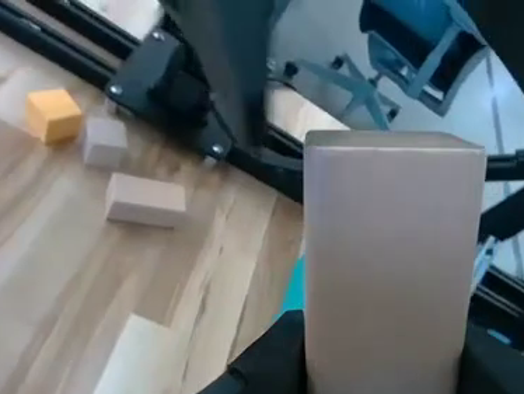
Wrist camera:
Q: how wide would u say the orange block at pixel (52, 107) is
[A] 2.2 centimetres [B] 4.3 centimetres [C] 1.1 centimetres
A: B
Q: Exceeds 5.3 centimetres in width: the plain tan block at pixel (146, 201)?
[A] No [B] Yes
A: A
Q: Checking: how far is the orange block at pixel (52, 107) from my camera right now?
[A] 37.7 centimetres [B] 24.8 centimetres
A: A
